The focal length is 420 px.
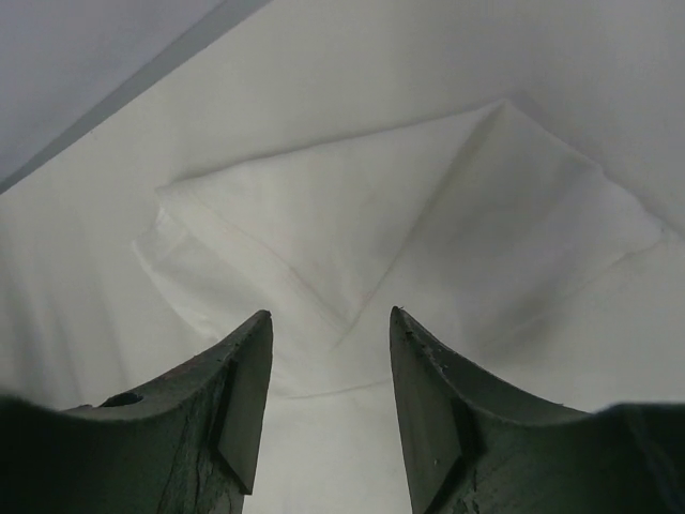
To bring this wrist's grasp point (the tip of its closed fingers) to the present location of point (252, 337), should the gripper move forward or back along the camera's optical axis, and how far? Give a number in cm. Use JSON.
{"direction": "back", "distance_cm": 3.9}

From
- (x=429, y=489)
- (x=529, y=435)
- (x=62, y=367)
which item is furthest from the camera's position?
(x=62, y=367)

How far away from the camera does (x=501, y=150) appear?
0.14 metres

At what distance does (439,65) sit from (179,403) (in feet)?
0.45

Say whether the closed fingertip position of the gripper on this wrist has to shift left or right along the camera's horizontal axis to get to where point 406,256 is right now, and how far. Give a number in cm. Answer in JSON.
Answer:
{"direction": "right", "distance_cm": 2.9}

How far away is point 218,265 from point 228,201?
0.120 ft

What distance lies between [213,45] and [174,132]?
5.4 centimetres

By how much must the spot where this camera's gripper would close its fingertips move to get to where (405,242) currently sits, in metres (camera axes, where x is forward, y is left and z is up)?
(0.020, -0.029, 0.027)

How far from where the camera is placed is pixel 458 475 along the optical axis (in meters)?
0.07

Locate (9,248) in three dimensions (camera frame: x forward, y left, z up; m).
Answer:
(0.405, 0.325, 0.011)

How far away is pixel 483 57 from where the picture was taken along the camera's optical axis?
141 millimetres

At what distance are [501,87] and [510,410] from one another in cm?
11.4

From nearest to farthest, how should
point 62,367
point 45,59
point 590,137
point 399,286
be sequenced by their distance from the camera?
point 590,137, point 399,286, point 45,59, point 62,367

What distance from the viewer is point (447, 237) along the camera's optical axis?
15.9cm

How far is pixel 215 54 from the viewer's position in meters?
0.21

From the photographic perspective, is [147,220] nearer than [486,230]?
No

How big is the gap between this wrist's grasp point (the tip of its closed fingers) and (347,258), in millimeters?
43

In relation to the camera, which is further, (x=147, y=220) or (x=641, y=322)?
(x=147, y=220)

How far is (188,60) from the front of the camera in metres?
0.22

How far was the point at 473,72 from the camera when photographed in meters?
0.14

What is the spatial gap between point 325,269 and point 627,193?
11.8 cm

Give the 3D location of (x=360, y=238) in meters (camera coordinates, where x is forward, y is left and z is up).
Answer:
(0.180, -0.008, 0.010)

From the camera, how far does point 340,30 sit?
0.553 feet

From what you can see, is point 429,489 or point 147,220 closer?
point 429,489

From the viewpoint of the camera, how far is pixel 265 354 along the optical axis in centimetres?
13.0

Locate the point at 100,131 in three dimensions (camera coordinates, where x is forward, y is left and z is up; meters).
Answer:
(0.281, 0.164, 0.088)

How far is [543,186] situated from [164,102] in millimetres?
207
